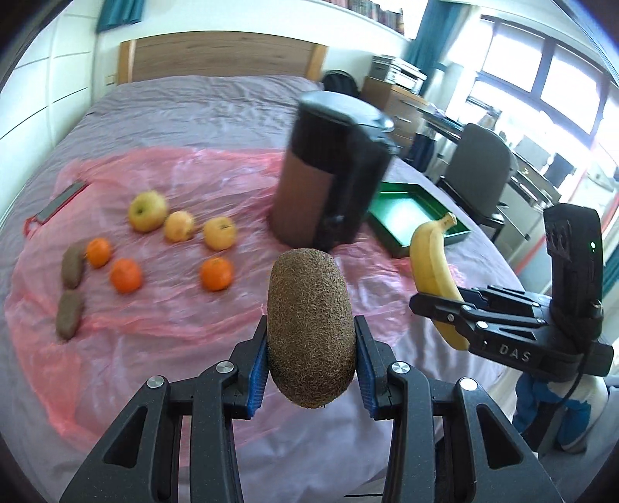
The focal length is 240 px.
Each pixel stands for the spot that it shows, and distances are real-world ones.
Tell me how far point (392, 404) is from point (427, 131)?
6.847ft

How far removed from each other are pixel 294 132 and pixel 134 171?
0.360m

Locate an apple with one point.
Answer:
(147,211)

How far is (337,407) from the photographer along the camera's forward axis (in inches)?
8.56

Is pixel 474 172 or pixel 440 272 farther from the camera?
pixel 474 172

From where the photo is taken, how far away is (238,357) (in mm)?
84

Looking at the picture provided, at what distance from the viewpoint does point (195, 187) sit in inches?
15.65

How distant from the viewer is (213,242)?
1.051ft

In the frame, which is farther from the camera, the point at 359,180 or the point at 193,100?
the point at 193,100

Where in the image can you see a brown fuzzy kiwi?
(311, 325)

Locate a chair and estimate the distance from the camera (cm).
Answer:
(479, 170), 97.8 cm

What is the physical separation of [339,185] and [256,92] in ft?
3.866

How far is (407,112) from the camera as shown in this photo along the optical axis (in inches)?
62.16

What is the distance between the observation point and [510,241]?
131.9cm

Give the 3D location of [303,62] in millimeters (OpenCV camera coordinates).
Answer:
(-50, -1484, 1312)

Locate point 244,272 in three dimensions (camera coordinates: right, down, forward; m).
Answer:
(-0.088, 0.015, 0.312)

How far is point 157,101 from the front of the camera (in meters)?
0.820

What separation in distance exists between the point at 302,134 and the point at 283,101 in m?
1.098

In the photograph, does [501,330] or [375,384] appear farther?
[501,330]

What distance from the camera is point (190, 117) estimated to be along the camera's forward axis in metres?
0.705
